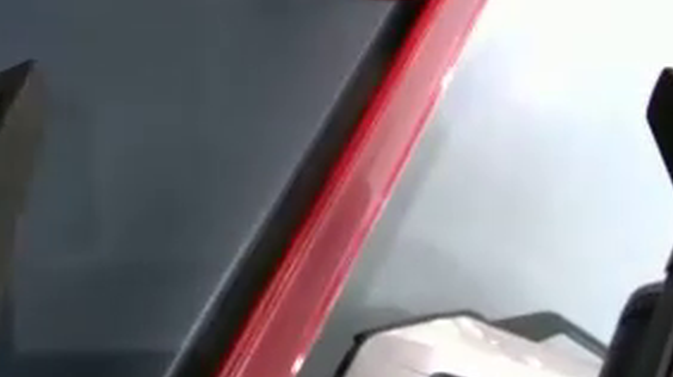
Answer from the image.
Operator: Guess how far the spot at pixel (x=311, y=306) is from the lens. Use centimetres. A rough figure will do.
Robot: 23 cm
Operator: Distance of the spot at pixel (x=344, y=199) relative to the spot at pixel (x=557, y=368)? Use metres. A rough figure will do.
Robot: 0.84 m
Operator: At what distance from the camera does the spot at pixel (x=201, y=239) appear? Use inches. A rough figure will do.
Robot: 8 in
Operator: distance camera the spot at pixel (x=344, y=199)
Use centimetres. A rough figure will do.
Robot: 23 cm
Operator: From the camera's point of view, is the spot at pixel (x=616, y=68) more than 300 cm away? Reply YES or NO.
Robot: NO
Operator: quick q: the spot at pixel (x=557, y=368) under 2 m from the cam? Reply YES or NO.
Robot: YES
